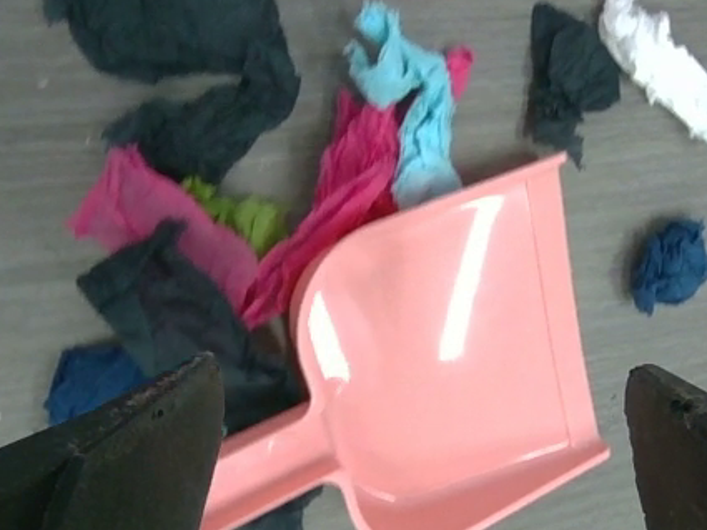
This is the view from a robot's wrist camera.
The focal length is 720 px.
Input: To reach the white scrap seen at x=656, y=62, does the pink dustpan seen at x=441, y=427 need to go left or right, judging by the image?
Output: Right
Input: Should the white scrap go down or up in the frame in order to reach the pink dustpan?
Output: Down
